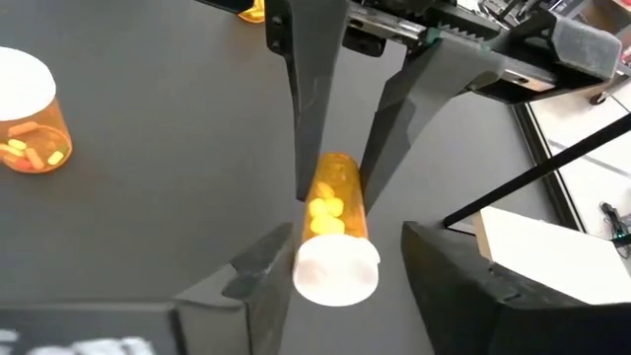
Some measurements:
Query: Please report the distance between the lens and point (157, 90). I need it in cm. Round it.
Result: 27 centimetres
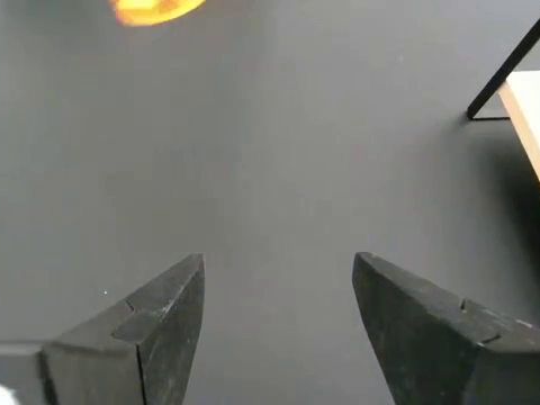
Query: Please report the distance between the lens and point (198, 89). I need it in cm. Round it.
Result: 31 centimetres
